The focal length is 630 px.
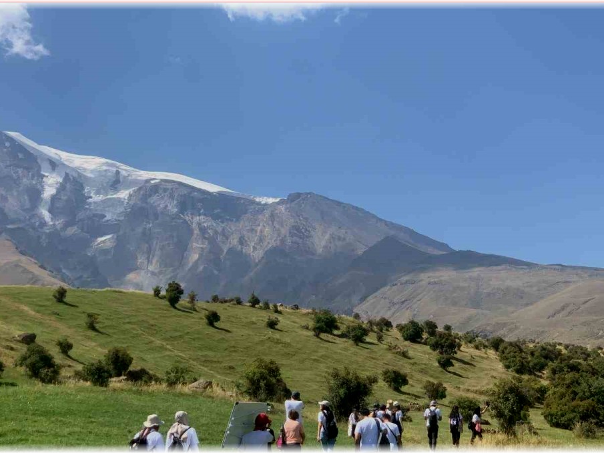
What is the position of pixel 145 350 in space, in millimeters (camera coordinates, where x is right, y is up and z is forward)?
(-16948, -13480, 68247)

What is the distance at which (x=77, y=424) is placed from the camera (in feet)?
81.6

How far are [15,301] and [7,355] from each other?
32.3 metres

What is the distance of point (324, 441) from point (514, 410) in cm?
2302

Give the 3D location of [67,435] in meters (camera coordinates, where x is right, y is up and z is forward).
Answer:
(-8.45, -7.52, 22.62)

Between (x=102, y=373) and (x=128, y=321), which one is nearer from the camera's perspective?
(x=102, y=373)

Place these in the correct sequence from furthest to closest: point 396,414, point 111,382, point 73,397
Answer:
point 111,382 → point 73,397 → point 396,414

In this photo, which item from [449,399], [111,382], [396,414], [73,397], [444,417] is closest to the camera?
[396,414]

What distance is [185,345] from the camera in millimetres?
73572

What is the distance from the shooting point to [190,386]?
134 feet

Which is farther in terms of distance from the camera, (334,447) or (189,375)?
(189,375)

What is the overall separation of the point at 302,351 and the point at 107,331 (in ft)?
76.4

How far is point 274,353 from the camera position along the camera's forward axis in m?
75.5

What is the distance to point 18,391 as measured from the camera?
31.2 meters

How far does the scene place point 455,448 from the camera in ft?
80.8

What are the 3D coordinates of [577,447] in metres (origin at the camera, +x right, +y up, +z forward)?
(12.29, -9.86, 28.12)

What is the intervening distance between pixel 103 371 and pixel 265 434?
1364 inches

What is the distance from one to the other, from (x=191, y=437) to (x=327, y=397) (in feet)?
122

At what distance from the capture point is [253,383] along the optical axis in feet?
153

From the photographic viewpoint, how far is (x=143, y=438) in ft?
47.8

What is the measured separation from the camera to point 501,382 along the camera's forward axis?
3914cm

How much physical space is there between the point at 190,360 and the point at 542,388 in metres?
37.9

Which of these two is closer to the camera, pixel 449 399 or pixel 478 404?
pixel 478 404
